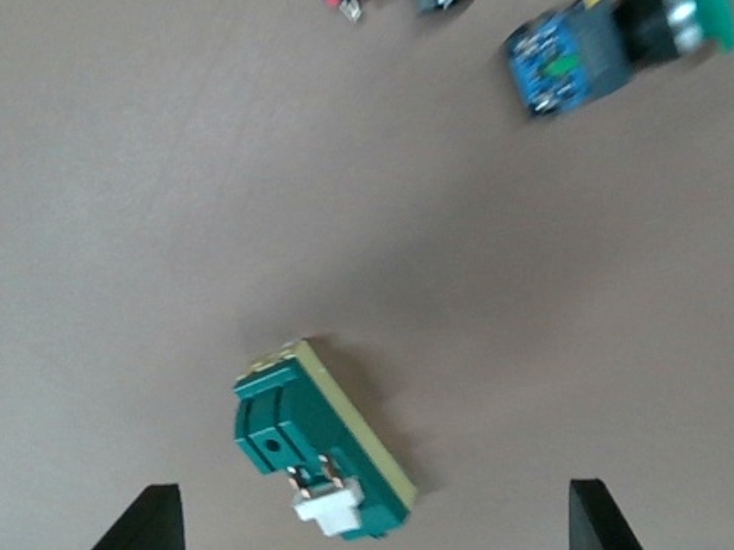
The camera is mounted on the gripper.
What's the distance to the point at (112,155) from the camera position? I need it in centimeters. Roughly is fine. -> 35
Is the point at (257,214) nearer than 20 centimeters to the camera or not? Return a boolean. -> false
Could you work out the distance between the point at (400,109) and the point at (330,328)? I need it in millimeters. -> 128
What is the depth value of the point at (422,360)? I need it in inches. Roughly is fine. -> 14
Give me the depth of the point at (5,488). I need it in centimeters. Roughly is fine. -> 52
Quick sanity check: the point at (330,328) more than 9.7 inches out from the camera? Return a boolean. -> true
